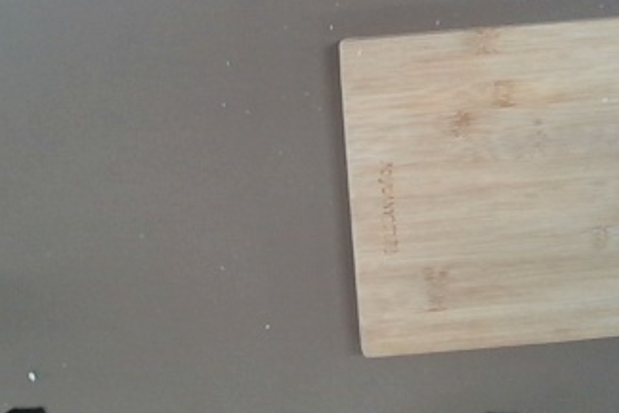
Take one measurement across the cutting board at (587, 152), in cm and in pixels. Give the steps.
Actual size ≈ 23.5 cm
Edge pixels: (577, 22), (602, 335)
Size in pixels = √((602 - 577)² + (335 - 22)²) = 314 px
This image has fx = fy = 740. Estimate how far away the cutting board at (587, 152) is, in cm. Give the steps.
Distance from the camera = focal length × actual size / size in pixels = 740 × 23.5 / 314 = 55.4 cm
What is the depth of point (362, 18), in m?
0.507
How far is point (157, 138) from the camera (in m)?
0.526
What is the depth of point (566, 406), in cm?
58.5
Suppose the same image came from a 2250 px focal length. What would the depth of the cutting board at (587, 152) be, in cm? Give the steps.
Distance from the camera = focal length × actual size / size in pixels = 2250 × 23.5 / 314 = 168.4 cm
